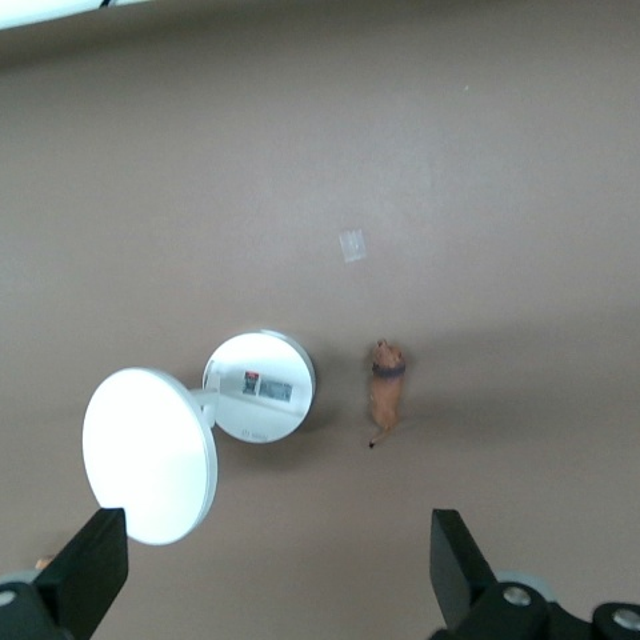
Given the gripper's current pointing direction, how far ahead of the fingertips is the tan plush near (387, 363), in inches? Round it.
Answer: About 13 inches
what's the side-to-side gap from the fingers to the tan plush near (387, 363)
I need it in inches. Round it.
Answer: 3 inches right
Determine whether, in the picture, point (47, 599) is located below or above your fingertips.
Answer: Below
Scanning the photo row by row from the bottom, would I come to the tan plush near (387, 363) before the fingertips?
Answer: No
